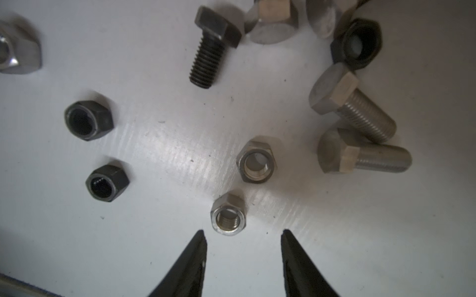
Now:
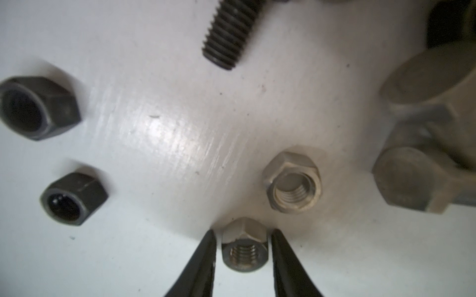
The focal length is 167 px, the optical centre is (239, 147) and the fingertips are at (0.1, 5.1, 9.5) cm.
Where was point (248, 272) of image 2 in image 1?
[231, 235]
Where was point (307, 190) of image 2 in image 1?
[268, 167]
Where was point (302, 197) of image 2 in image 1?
[264, 172]
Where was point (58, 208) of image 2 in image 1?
[97, 189]
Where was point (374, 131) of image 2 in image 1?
[312, 123]
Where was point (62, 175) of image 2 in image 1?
[99, 166]
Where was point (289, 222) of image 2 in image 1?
[261, 195]
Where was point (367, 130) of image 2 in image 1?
[306, 122]
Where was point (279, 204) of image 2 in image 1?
[249, 177]
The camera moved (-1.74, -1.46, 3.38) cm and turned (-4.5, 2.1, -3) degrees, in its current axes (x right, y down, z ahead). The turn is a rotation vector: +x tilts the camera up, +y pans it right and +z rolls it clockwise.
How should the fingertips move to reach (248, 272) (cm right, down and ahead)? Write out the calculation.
Same point in image 1: (231, 235)
Lens distortion: small
With the camera's turn undone = (231, 235) rotated by (4.5, -2.1, 3) degrees = (221, 218)
Shift in y = 218 - 272 = -54 px
Pixels from centre = 218 - 147 = 71 px
Depth = (focal length * move down - pixels from centre * move ahead) / shift = (167 * (-1.46) - 71 * 3.38) / (-54) = (-243.82 - 239.98) / (-54) = -483.8 / (-54) = 9.0 cm
Right of the camera ~ 0.4 cm
Down from the camera ~ 6.3 cm
From the fingertips = (right, down, depth) - fingertips = (0.4, 6.3, 9.0) - (0.1, 5.1, 9.5) = (0.3, 1.2, -0.5) cm
Between the fingers? yes
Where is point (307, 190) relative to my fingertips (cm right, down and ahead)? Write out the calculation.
Same point in image 1: (268, 167)
Lens distortion: small
With the camera's turn undone = (268, 167) rotated by (4.5, -2.1, 3) degrees = (261, 155)
Shift in x = 261 - 307 = -46 px
Pixels from centre = 261 - 239 = 22 px
Depth = (focal length * move right - pixels from centre * move ahead) / shift = (167 * (-1.74) - 22 * 3.38) / (-46) = (-290.58 - 74.36) / (-46) = -364.94 / (-46) = 7.9 cm
Right of the camera = (x - centre x) * depth / focal length = (307 - 239) * 7.9 / 167 = 3.2 cm
Down from the camera = (y - centre y) * depth / focal length = (190 - 147) * 7.9 / 167 = 2.0 cm
From the fingertips = (right, down, depth) - fingertips = (3.2, 2.0, 7.9) - (0.1, 5.1, 9.5) = (3.1, -3.1, -1.6) cm
Between the fingers? no
